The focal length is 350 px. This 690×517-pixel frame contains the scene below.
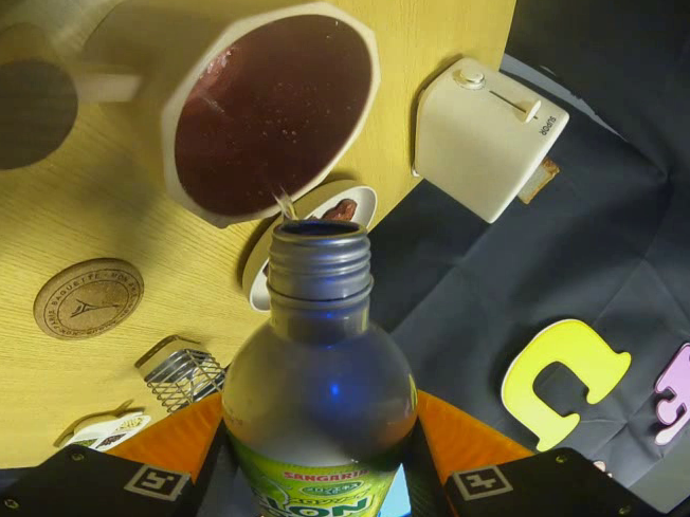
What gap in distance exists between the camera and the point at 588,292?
666 mm

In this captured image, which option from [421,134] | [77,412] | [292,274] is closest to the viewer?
[292,274]

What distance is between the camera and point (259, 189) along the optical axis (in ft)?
0.40

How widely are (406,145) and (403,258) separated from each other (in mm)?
303

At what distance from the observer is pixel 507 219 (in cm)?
71.5

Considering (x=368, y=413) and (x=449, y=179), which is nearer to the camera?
(x=368, y=413)

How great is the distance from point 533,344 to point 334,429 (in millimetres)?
724

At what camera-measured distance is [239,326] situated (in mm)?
476

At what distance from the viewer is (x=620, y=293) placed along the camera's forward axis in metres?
0.66

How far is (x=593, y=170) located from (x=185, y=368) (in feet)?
3.28

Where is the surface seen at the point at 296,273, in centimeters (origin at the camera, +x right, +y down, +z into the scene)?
(-1.2, 0.4, 8.7)

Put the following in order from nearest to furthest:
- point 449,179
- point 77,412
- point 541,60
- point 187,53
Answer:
point 187,53 < point 77,412 < point 449,179 < point 541,60

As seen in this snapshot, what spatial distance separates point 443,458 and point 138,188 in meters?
0.22

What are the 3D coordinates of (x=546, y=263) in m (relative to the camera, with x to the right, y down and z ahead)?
(0.455, 0.014, 0.689)

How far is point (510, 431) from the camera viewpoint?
0.62 metres

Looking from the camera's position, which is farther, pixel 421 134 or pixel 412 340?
pixel 412 340

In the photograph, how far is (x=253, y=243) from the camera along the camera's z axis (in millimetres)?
347

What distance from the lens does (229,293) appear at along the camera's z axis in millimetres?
380

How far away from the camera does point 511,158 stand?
33.5 centimetres

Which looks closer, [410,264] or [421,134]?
[421,134]

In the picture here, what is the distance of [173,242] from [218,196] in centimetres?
16.9

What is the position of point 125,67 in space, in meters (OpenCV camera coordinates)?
(-0.053, -0.054, 0.059)

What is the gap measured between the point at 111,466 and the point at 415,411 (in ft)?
0.32
